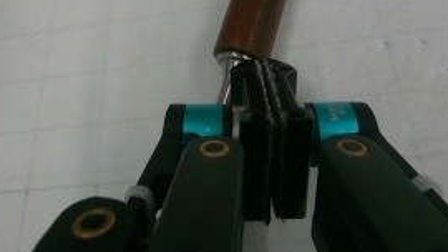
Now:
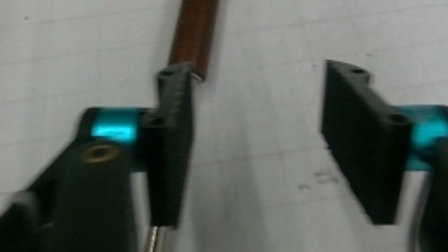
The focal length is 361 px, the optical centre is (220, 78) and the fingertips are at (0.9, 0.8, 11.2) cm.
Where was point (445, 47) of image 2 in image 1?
out of view
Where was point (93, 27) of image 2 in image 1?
out of view
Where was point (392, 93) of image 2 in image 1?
out of view
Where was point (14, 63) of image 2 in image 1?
[13, 37]
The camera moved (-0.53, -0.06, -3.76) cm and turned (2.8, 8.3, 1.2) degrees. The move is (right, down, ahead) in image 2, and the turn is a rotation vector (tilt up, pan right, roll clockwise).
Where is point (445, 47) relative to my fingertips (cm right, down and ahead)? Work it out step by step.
In image 1: out of view, so can't triangulate
Depth ≈ 16.1 cm
Right of the camera = (x − centre x) × depth ÷ focal length = (445 − 220) × 16.1 ÷ 361 = 10.0 cm
Down from the camera = (y − centre y) × depth ÷ focal length = (47 − 78) × 16.1 ÷ 361 = -1.4 cm
Offset = (right, down, depth) − fingertips = (10.0, -1.4, 16.1) − (0.9, 0.8, 11.2) = (9.1, -2.2, 4.9) cm
Between the fingers? no
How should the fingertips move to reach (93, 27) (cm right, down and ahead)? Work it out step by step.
In image 1: out of view, so can't triangulate
Depth ≈ 17.4 cm
Right of the camera = (x − centre x) × depth ÷ focal length = (93 − 220) × 17.4 ÷ 361 = -6.1 cm
Down from the camera = (y − centre y) × depth ÷ focal length = (27 − 78) × 17.4 ÷ 361 = -2.5 cm
Offset = (right, down, depth) − fingertips = (-6.1, -2.5, 17.4) − (0.9, 0.8, 11.2) = (-7.0, -3.3, 6.2) cm
Between the fingers? no
